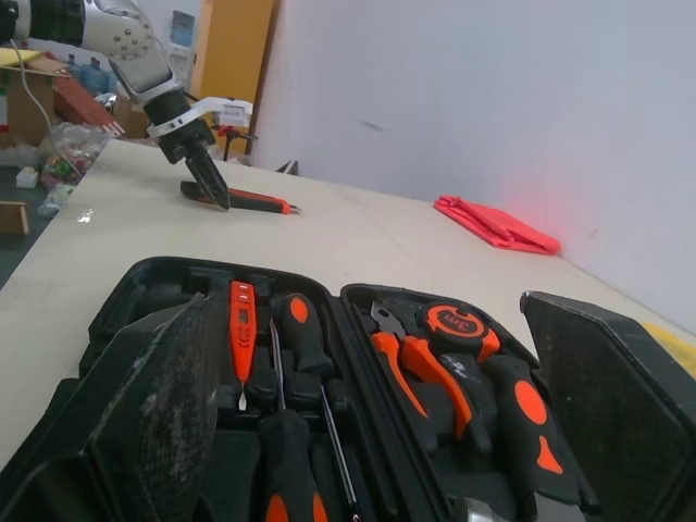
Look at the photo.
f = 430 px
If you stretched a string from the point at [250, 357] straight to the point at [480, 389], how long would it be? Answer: About 15.9 cm
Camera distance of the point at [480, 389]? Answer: About 29.7 cm
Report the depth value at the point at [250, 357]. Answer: About 25.5 cm
